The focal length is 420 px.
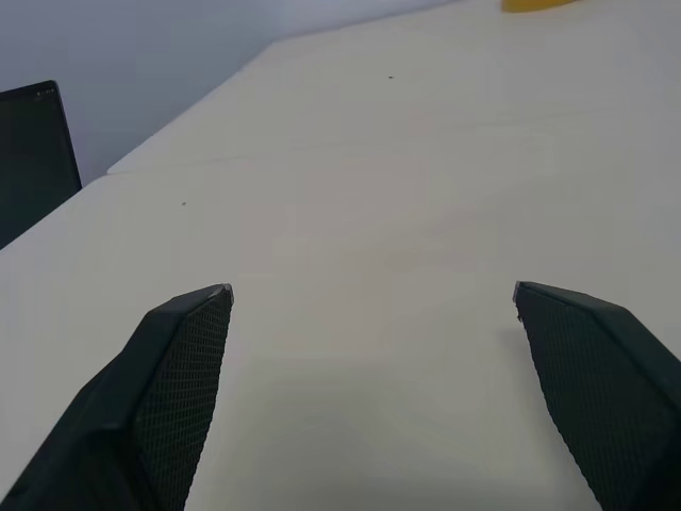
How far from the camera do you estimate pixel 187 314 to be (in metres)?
0.077

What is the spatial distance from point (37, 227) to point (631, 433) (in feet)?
1.164

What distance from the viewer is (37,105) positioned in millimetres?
529

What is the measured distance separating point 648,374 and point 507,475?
0.037 m

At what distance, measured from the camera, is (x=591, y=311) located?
2.93 inches

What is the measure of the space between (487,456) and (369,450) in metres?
0.025

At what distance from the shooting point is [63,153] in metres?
0.564

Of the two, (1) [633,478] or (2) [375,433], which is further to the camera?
(2) [375,433]

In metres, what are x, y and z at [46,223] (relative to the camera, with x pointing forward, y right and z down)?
(0.302, -0.213, -0.024)

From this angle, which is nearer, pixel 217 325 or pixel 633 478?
pixel 633 478

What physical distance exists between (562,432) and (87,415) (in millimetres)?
81

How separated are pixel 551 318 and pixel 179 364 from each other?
0.071 metres

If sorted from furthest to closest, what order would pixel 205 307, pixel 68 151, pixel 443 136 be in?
pixel 68 151 → pixel 443 136 → pixel 205 307

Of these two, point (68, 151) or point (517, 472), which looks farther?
point (68, 151)

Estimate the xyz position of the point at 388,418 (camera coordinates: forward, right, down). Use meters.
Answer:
(0.103, 0.011, 0.040)

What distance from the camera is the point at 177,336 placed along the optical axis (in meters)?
0.071

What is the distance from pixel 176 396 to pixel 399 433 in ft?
0.178

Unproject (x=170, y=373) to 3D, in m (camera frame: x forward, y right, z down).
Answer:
(0.067, -0.027, 0.018)

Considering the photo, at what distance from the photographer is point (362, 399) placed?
0.354 feet

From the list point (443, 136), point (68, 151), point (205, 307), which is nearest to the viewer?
point (205, 307)

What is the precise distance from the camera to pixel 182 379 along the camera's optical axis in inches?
2.79

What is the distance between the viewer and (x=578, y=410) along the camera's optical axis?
0.077 metres

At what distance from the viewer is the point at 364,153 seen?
0.241m
